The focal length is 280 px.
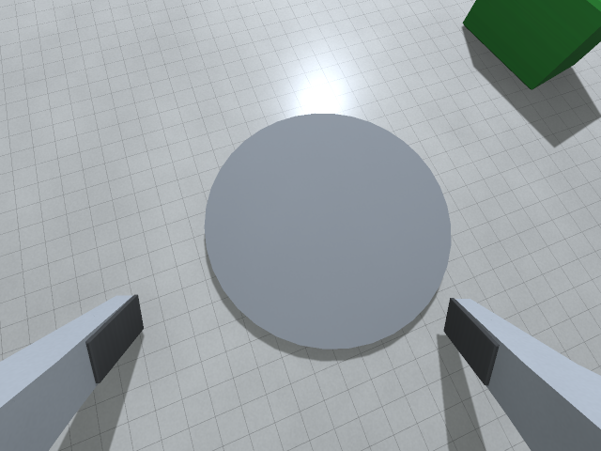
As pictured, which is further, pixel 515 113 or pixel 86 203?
pixel 515 113

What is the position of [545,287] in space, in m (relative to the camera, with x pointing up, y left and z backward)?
(-0.023, -0.092, -0.107)

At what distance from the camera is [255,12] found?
14.4cm

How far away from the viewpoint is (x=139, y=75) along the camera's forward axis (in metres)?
0.129

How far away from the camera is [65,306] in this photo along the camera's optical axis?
9.9cm

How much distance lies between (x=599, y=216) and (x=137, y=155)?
19.2 cm

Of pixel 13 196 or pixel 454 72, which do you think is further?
pixel 454 72

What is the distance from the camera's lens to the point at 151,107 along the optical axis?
12.4 centimetres

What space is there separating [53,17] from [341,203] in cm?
16.6

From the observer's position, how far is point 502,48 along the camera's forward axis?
13.5 cm

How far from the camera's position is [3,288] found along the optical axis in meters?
0.100

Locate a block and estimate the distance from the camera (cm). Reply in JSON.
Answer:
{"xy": [536, 34], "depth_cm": 12.1}

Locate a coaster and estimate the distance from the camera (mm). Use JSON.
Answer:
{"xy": [328, 231], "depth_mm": 106}

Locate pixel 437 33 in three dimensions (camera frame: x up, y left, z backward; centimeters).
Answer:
(9.7, -6.9, -14.4)

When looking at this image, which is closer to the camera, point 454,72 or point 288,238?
point 288,238

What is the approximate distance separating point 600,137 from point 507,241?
73mm

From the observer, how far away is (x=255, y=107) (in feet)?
0.415

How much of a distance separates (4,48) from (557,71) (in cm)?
25.5

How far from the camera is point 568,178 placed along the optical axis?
0.399 ft
